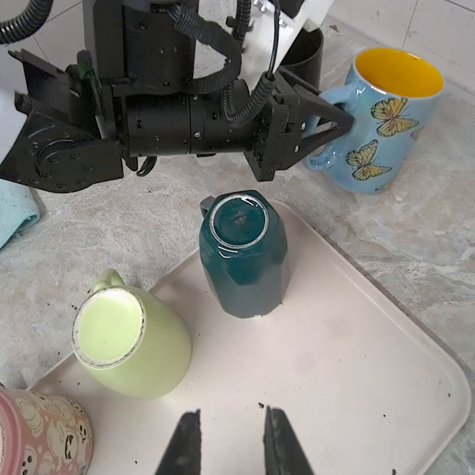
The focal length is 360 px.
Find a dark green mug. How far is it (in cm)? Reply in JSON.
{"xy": [244, 248], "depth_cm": 27.2}
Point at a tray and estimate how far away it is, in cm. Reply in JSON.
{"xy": [333, 358], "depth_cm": 33.4}
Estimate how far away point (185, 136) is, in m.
0.27
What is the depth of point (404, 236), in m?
0.38
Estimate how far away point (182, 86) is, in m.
0.26
